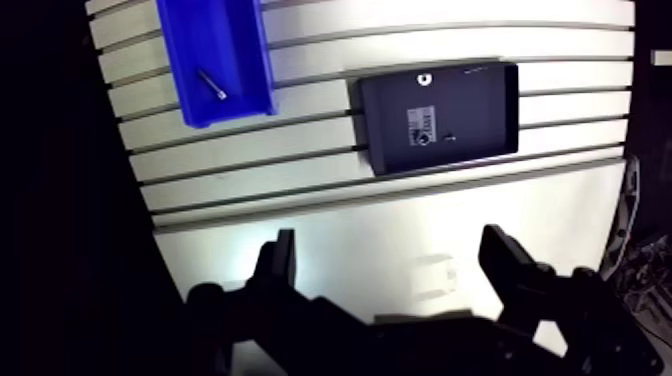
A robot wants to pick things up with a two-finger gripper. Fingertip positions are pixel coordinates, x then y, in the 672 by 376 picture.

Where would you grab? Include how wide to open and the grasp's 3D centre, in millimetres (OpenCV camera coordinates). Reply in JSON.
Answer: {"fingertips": [[438, 58], [440, 85]], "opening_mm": 35, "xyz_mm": [149, -151, 453]}

